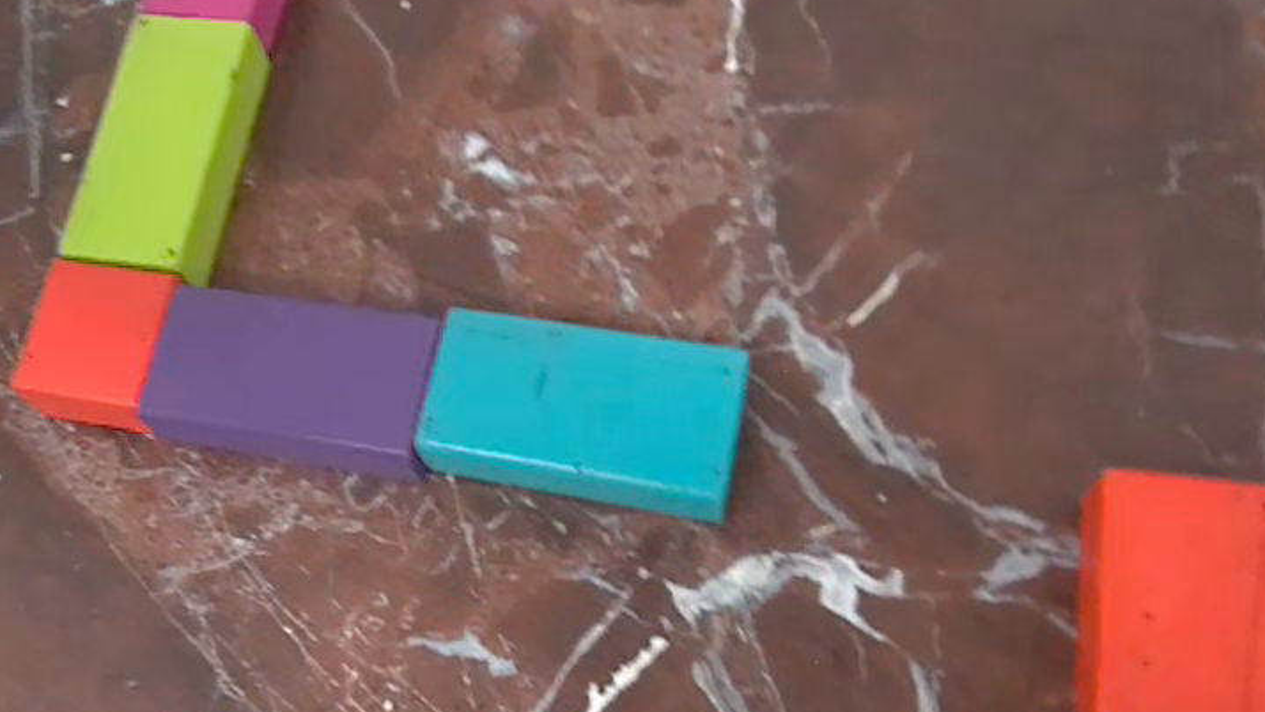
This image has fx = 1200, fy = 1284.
**Question:** Quick one: is the teal block at (587,413) under 1.6 cm wide?
**Answer:** No.

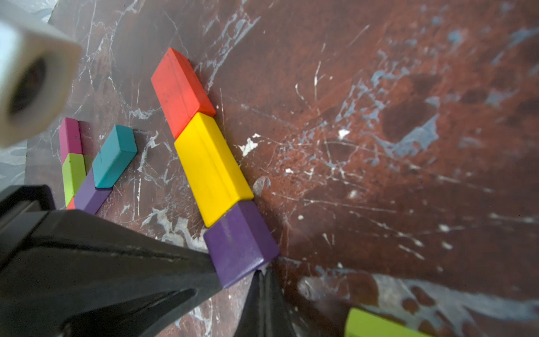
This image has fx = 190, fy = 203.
**Question:** Quick one: is the yellow block at (216,178) under 1.9 cm wide?
**Answer:** No.

